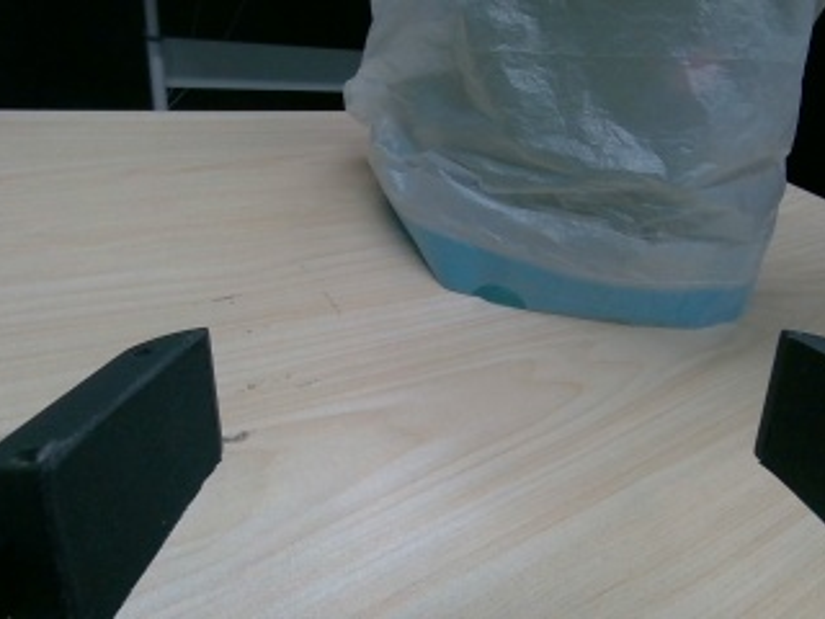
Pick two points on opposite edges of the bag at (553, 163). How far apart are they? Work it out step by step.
True span ≈ 20.6 cm
Endpoints: (372, 163), (785, 163)
Span in pixels = 785 − 372 = 413 px
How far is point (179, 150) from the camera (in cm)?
37.4
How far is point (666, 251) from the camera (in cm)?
27.4
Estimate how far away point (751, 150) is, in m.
0.251
